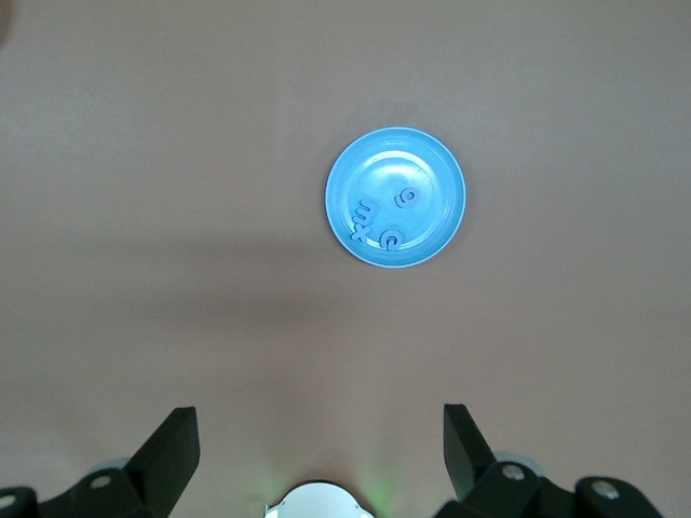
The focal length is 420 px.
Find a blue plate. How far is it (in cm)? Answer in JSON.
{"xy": [394, 186], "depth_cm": 60.2}
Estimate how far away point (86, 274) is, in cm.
64.1
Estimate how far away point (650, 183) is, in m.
0.599
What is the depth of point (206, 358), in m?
0.667
